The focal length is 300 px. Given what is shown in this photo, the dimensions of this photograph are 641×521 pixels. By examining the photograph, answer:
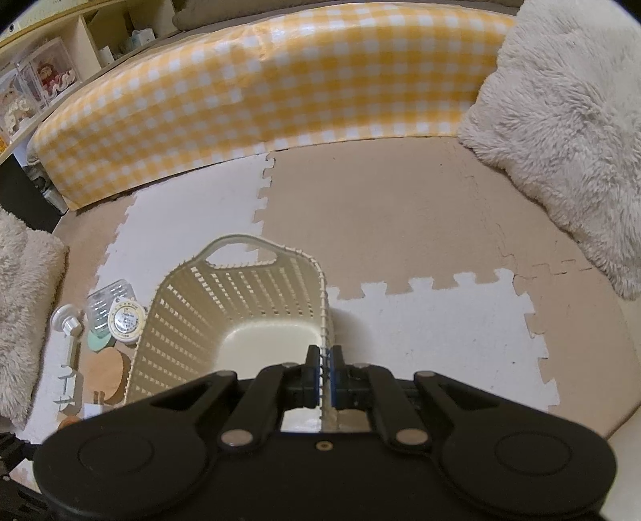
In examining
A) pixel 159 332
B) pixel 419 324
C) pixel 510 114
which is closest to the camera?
pixel 159 332

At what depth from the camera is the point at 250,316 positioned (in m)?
0.275

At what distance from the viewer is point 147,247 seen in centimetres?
38.7

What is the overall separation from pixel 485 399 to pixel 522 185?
0.366 metres

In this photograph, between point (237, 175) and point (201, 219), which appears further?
point (237, 175)

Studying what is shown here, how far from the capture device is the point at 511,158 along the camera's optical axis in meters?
0.315

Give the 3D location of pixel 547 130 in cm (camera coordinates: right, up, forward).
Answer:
(25.3, 16.9, 24.3)

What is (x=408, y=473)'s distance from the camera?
0.148 ft

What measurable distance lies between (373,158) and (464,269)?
225 mm

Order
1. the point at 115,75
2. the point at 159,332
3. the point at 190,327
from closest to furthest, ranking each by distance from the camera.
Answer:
the point at 159,332 < the point at 190,327 < the point at 115,75

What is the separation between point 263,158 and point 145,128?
218mm

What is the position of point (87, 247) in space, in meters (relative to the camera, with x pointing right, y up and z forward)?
(-0.455, 0.057, 0.427)

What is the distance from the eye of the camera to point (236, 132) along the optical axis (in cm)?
42.5

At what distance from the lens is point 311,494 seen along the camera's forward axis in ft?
0.133

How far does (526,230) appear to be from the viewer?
30.0 centimetres

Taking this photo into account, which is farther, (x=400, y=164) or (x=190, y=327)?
(x=400, y=164)

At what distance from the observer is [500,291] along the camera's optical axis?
10.43 inches

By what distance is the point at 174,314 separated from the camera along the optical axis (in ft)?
0.691

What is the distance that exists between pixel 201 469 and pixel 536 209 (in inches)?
16.63

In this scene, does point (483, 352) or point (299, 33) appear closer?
point (483, 352)

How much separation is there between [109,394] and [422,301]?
1.136 feet

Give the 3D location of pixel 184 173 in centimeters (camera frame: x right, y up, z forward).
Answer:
(-26.8, 19.3, 48.5)

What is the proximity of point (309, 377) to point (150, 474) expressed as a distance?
6.4 centimetres
